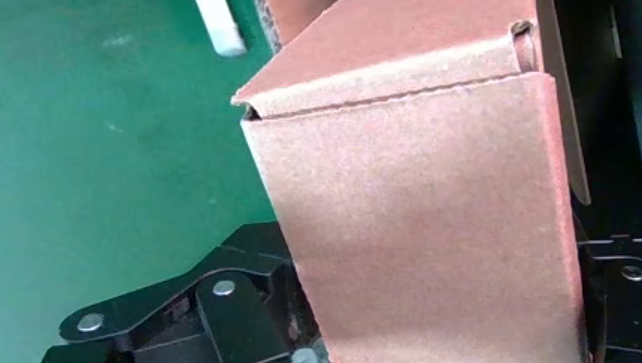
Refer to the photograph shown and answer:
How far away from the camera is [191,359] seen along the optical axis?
121 mm

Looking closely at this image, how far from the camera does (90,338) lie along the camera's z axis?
0.113 metres

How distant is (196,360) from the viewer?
0.400 ft

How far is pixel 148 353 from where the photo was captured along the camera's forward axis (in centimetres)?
11.7
